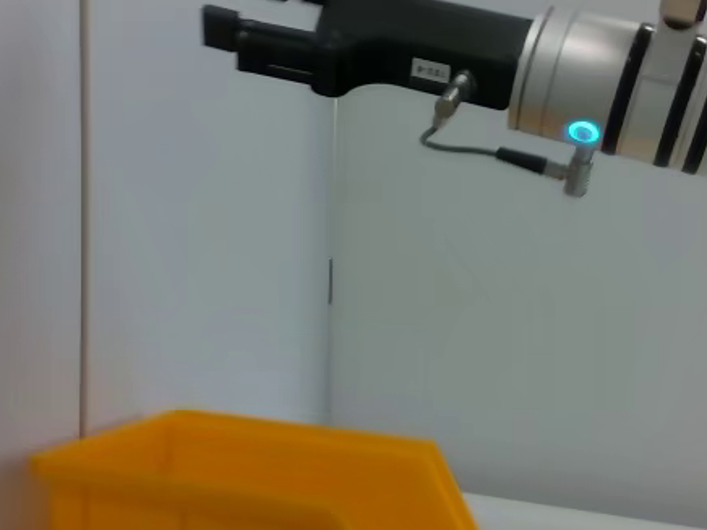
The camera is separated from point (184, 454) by 63.2 cm.
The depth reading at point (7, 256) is 51.7 cm.
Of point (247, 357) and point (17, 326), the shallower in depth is point (17, 326).
